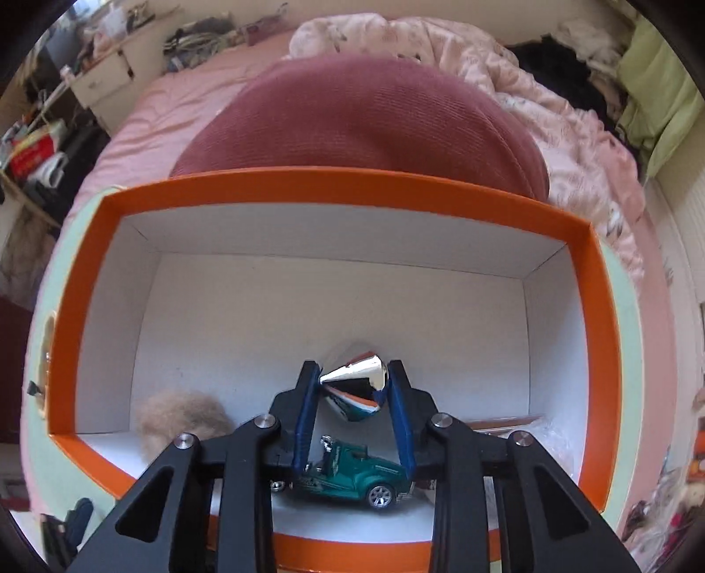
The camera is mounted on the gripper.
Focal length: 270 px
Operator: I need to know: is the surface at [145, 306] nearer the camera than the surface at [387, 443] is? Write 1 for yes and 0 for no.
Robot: 0
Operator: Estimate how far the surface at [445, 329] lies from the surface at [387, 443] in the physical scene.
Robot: 6.6 centimeters.
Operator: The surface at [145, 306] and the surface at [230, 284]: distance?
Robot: 6.8 centimeters.
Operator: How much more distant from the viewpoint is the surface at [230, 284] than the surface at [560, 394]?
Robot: 4.3 centimeters.
